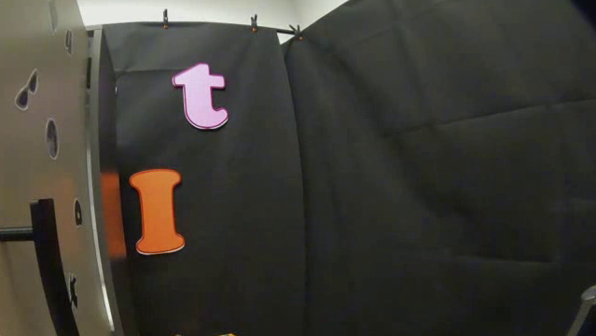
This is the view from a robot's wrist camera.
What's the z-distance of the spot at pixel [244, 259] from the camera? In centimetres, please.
44.2 centimetres.
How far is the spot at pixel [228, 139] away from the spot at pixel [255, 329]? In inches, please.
14.3 inches.
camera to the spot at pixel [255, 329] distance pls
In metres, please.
0.441 metres.
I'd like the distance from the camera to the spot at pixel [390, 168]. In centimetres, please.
41.6 centimetres.
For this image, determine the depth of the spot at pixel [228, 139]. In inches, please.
17.9 inches.
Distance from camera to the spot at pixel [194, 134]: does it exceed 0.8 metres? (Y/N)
N.
